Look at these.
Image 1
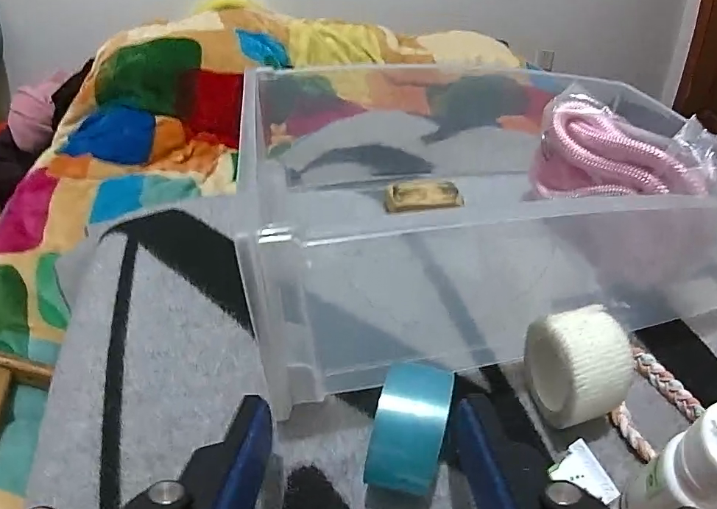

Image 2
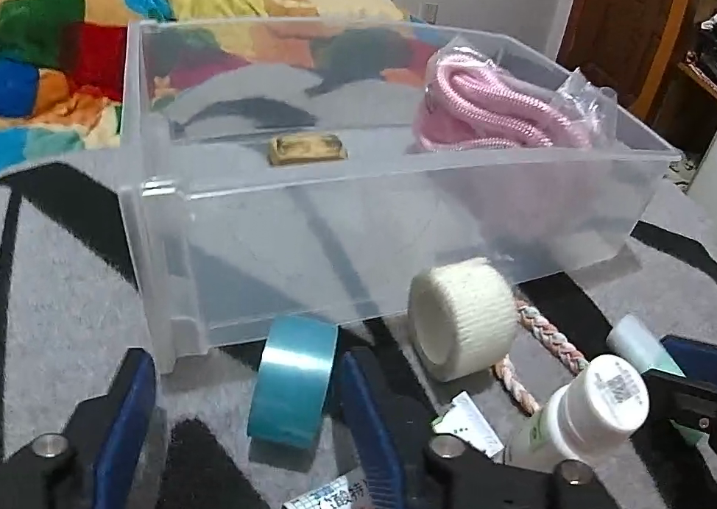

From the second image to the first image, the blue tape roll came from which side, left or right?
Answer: left
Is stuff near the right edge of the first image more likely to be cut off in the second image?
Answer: no
